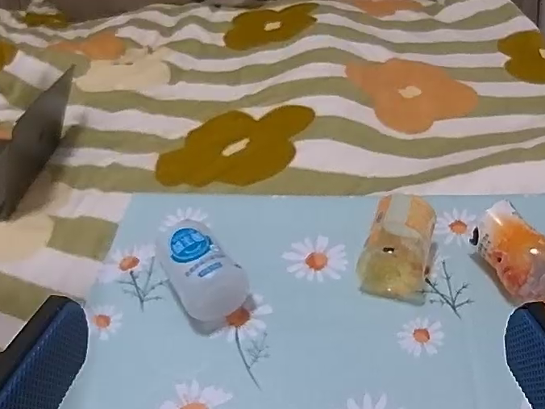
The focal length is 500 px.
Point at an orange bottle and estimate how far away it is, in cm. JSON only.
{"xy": [518, 260], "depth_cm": 40.1}
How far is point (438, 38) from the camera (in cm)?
127.8
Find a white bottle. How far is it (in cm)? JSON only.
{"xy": [206, 272], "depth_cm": 39.3}
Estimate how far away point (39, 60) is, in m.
1.126
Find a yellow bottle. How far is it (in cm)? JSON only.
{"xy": [396, 257], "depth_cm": 40.5}
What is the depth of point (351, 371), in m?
0.378
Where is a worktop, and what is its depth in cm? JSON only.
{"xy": [464, 393], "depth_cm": 35.2}
